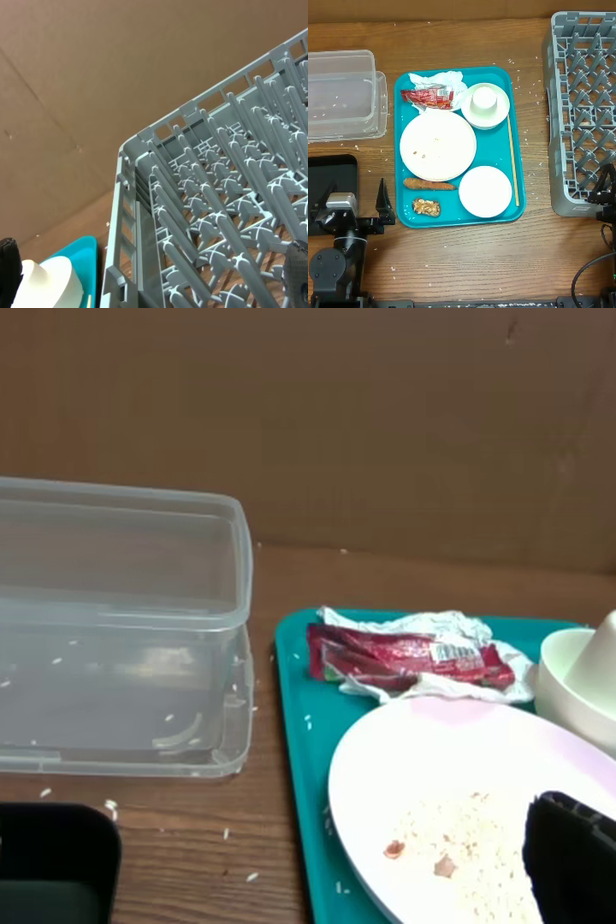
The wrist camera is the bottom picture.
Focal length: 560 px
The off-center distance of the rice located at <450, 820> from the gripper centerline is 10 cm right.
